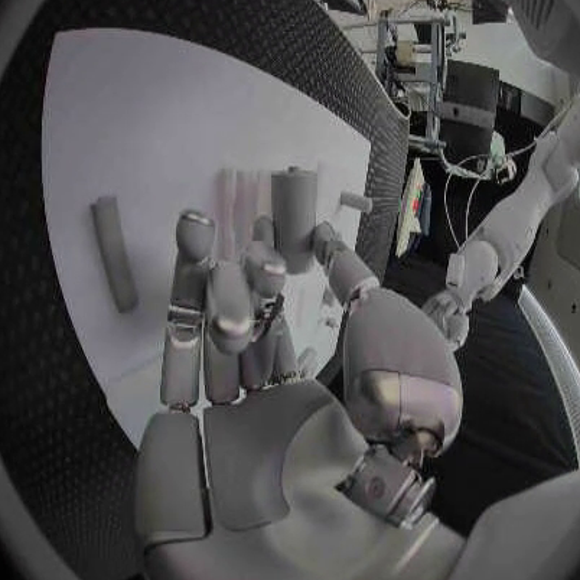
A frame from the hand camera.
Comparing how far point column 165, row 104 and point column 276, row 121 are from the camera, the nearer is point column 165, row 104.
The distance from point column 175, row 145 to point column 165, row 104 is 2 cm.
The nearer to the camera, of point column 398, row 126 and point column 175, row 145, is point column 175, row 145.
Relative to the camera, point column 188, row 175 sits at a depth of 10 cm.
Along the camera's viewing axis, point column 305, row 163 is 18 cm out.
